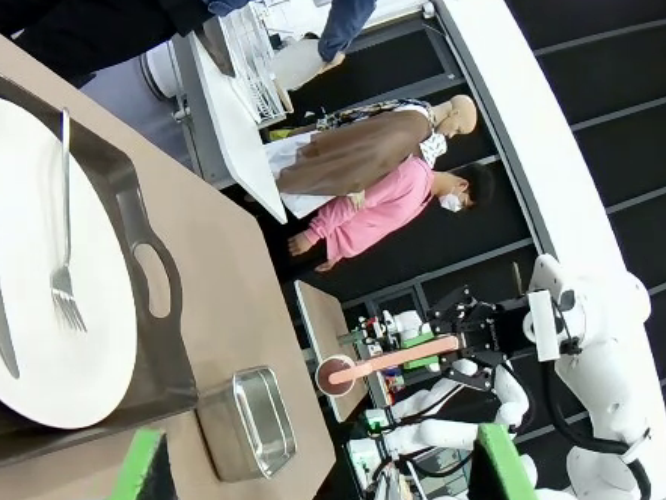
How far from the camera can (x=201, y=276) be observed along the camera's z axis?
2.499ft

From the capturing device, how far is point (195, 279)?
732 mm

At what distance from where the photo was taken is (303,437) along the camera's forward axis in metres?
0.965

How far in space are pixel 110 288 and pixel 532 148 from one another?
473.3 cm

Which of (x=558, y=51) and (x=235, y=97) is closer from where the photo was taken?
(x=235, y=97)

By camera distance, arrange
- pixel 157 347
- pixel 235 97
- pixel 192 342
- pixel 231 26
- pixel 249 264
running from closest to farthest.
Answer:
pixel 157 347
pixel 192 342
pixel 249 264
pixel 235 97
pixel 231 26

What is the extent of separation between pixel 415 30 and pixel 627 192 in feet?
8.511

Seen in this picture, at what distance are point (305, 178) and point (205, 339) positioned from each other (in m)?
1.566

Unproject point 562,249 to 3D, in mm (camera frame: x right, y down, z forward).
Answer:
(1985, -27, 4460)

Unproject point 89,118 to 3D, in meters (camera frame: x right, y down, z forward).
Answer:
(-0.273, -0.153, 0.568)

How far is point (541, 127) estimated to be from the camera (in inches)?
183.40

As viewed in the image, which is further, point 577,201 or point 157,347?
point 577,201

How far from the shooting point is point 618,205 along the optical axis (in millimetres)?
4441

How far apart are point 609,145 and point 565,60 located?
0.925 m

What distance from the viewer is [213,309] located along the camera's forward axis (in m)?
0.759

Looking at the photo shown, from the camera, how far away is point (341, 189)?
220.0 centimetres

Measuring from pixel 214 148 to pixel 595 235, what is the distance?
4035 millimetres

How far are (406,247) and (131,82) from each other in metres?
2.913

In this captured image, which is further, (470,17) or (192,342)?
(470,17)

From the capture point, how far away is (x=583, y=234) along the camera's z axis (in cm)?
444.8

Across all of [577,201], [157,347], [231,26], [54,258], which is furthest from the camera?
[577,201]

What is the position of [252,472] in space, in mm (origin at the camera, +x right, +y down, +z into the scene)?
(-85, 236, 547)

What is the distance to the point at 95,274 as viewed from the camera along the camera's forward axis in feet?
1.448
